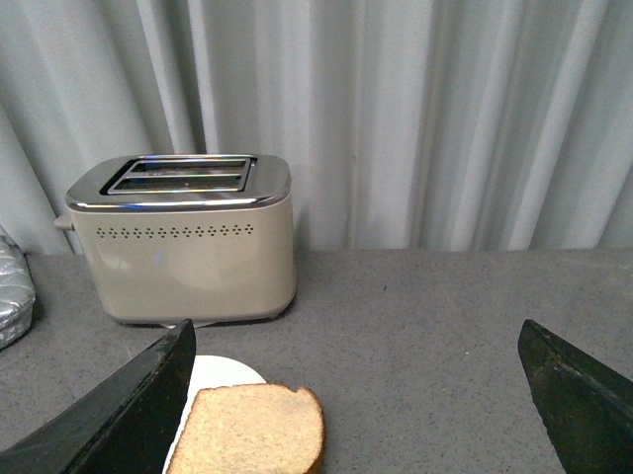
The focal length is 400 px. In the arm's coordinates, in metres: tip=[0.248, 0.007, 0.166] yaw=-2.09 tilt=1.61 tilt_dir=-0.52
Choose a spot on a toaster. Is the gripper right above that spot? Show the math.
Toaster: pixel (185, 234)
Spot straight below the gripper: below the image
Offset right in the image ≈ -0.155 m
Offset up in the image ≈ 0.306 m
Image right, in the arm's axes = (cos(yaw), sin(yaw)) = (cos(-2.09), sin(-2.09)) = (-0.496, -0.868)
Image up, in the arm's axes = (-sin(yaw), cos(yaw)) = (0.868, -0.496)
Move = offset right · image right + offset up · image up = -0.155 · (-0.496, -0.868) + 0.306 · (0.868, -0.496) = (0.342, -0.017) m
Goal = tip + move = (0.248, 0.007) + (0.342, -0.017) = (0.590, -0.010) m
Length of the move = √(0.342² + (-0.017)²) = 0.342 m
Lined up (within 0.02 m)? 0.342 ≥ 0.02, so no
